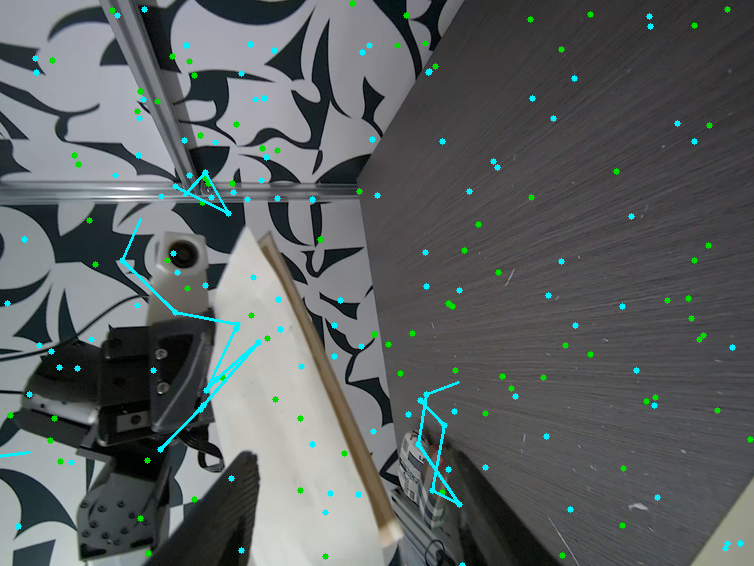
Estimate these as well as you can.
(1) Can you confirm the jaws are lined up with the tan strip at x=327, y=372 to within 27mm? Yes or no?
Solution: Yes.
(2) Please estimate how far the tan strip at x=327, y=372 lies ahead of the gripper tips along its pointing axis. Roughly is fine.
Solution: Around 33mm.
